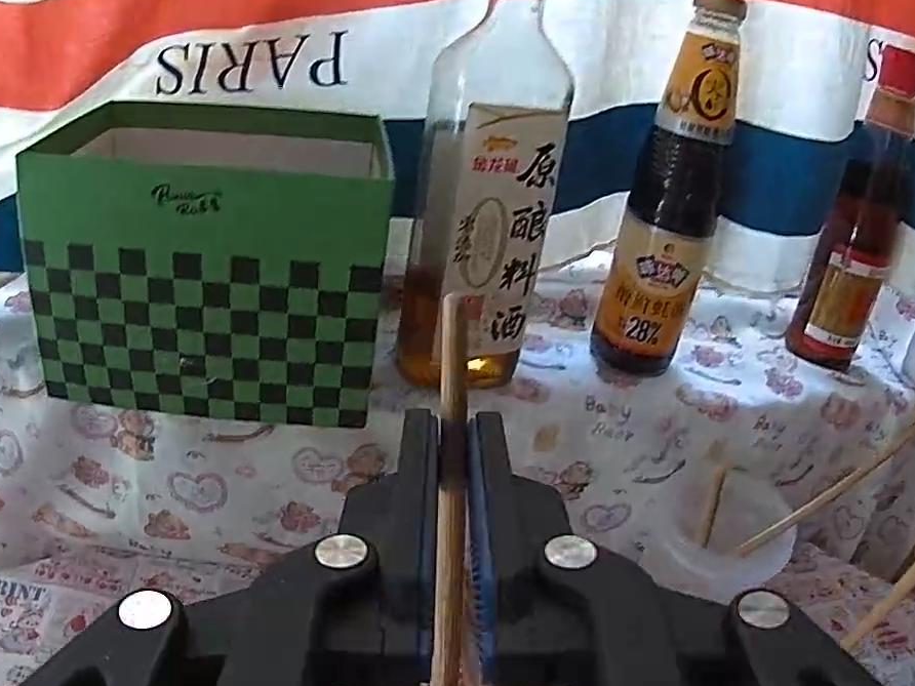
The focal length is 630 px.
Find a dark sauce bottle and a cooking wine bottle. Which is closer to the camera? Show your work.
Dark sauce bottle: at (673, 208), depth ≈ 35.5 cm
Cooking wine bottle: at (493, 188), depth ≈ 30.7 cm
Compare the depths: 30.7 < 35.5
Closer: cooking wine bottle
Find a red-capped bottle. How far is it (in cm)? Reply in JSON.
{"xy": [852, 239], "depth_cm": 40.0}
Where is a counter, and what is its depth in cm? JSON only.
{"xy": [57, 608], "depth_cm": 29.7}
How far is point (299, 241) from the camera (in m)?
0.263
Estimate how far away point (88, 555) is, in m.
0.344
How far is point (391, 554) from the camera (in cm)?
7.7
